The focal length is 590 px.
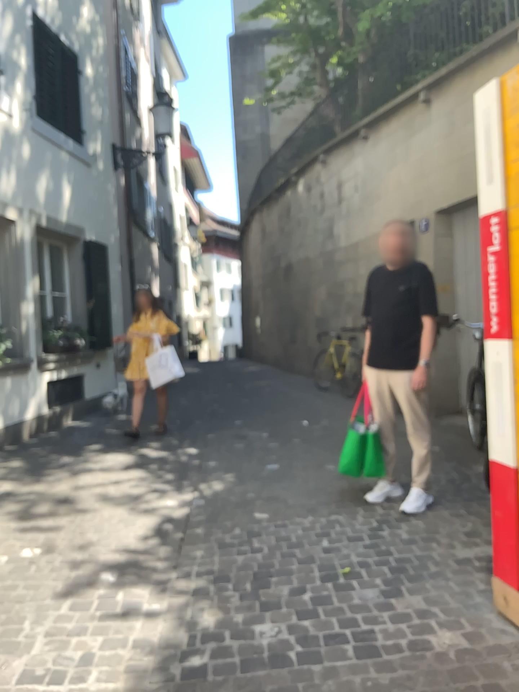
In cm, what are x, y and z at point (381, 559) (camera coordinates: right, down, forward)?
(62, 111, 303)

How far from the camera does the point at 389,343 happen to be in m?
3.75

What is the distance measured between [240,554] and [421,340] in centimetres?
172

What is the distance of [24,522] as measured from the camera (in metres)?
3.86

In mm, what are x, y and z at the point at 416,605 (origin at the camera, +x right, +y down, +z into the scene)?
(677, 1137, 2547)

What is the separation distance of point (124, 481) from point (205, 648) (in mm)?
2652

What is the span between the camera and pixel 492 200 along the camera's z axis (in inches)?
89.1

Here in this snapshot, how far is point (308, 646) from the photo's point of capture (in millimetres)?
2305

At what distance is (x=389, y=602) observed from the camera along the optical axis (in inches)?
102

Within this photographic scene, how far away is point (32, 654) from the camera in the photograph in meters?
2.32

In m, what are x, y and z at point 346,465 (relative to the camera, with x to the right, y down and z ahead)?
(0.60, 0.84, 4.08)

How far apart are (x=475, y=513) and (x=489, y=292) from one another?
184 centimetres

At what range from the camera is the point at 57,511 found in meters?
4.08

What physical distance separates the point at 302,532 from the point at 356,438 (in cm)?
91

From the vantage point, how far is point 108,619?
2596 mm

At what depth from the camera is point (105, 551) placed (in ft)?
11.0

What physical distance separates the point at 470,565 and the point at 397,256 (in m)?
1.89
